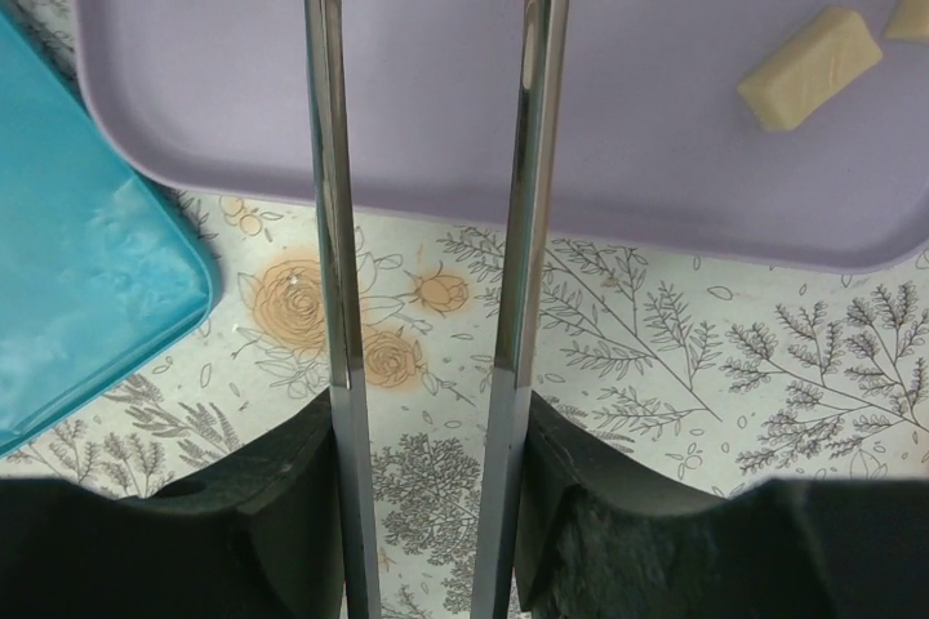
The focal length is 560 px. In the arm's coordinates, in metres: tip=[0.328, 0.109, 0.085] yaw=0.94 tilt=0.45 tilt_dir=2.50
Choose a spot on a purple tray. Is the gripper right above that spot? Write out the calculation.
Purple tray: at (829, 196)
Going straight down, the gripper lands at: (431, 279)
Gap right in the image ≈ 0.148 m
Gap up in the image ≈ 0.033 m
Image right, in the arm's axes = (cos(yaw), sin(yaw)) = (cos(0.94), sin(0.94)) = (0.590, 0.808)
Image up, in the arm's axes = (-sin(yaw), cos(yaw)) = (-0.808, 0.590)
Move = gap right × image right + gap up × image up = 0.148 × (0.590, 0.808) + 0.033 × (-0.808, 0.590) = (0.061, 0.139) m
Target = tip + move = (0.328, 0.109) + (0.061, 0.139) = (0.389, 0.248) m
Length of the move = √(0.061² + 0.139²) = 0.152 m
Lined up (within 0.02 m)? 0.152 ≥ 0.02, so no
